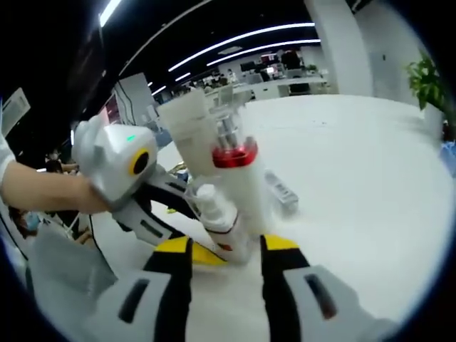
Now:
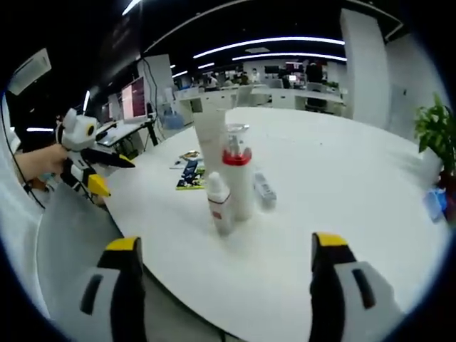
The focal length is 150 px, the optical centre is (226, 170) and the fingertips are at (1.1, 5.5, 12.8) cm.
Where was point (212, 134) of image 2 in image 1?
[191, 128]
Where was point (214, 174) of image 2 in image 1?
[205, 189]
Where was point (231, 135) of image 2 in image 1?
[219, 120]
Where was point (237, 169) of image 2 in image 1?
[240, 171]
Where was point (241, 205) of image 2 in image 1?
[255, 221]
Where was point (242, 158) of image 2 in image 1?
[244, 153]
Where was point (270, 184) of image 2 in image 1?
[285, 183]
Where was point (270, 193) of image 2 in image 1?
[289, 195]
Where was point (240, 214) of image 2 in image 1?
[257, 232]
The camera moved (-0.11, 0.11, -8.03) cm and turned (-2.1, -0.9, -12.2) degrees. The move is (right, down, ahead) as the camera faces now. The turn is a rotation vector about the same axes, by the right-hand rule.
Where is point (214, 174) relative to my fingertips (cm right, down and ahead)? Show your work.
In image 1: (205, 189)
Lens distortion: small
Corrected for the turn = (205, 189) rotated by (2.1, 0.9, 12.2) degrees = (205, 179)
Parallax in x = 205 - 214 = -9 px, too small to triangulate
Estimated depth: about 19.1 cm
Right of the camera = (x - centre x) * depth / focal length = (214 - 226) * 19.1 / 150 = -1.5 cm
Down from the camera = (y - centre y) * depth / focal length = (174 - 170) * 19.1 / 150 = 0.5 cm
Offset = (right, down, depth) - fingertips = (-1.5, 0.5, 19.1) - (1.1, 5.5, 12.8) = (-2.6, -5.0, 6.3) cm
Between the fingers? no
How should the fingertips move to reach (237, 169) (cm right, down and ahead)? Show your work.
In image 1: (240, 171)
Lens distortion: small
Corrected for the turn = (240, 171) rotated by (2.1, 0.9, 12.2) degrees = (242, 169)
Parallax in x = 242 - 237 = 5 px, too small to triangulate
Estimated depth: about 20.5 cm
Right of the camera = (x - centre x) * depth / focal length = (237 - 226) * 20.5 / 150 = 1.5 cm
Down from the camera = (y - centre y) * depth / focal length = (169 - 170) * 20.5 / 150 = -0.1 cm
Offset = (right, down, depth) - fingertips = (1.5, -0.1, 20.5) - (1.1, 5.5, 12.8) = (0.4, -5.6, 7.7) cm
Between the fingers? no
